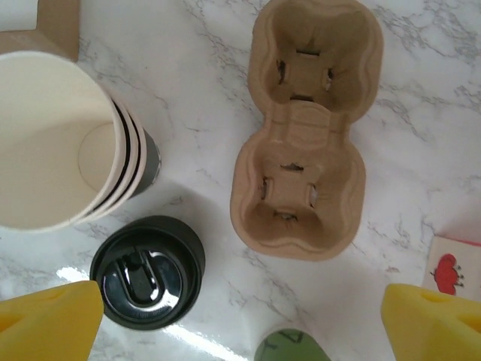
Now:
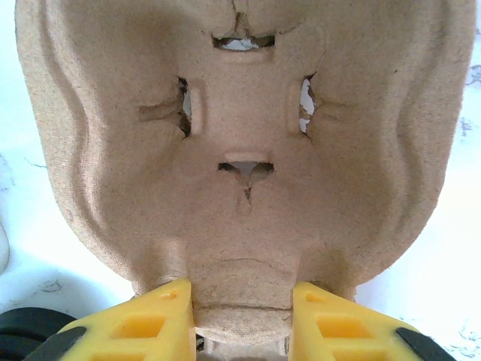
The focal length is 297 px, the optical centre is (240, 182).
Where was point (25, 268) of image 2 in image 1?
[163, 188]
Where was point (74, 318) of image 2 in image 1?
[184, 223]
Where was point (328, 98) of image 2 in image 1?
[331, 97]
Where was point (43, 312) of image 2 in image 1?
[168, 216]
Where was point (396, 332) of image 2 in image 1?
on the gripper
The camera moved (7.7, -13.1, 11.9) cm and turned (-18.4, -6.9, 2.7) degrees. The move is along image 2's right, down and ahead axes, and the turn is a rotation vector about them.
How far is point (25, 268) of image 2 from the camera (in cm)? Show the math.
Match in image 1: (163, 188)
Lens distortion: small
With the camera's turn undone = (163, 188) rotated by (18.4, 6.9, -2.7) degrees = (196, 94)
Disparity in y = 94 - 268 = -174 px
Pixels from centre = 94 - 182 = -88 px
Depth = (focal length * move down - pixels from centre * move ahead) / disparity = (297 * (-13.1) - (-88) * 11.9) / (-174) = (-3890.7 - (-1047.2)) / (-174) = -2843.5 / (-174) = 16.3 cm
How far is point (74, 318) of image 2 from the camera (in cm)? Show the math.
Match in image 1: (184, 223)
Lens distortion: small
With the camera's turn undone = (184, 223) rotated by (18.4, 6.9, -2.7) degrees = (220, 129)
Disparity in y = 129 - 318 = -189 px
Pixels from centre = 129 - 182 = -53 px
Depth = (focal length * move down - pixels from centre * move ahead) / disparity = (297 * (-13.1) - (-53) * 11.9) / (-189) = (-3890.7 - (-630.7)) / (-189) = -3260 / (-189) = 17.2 cm
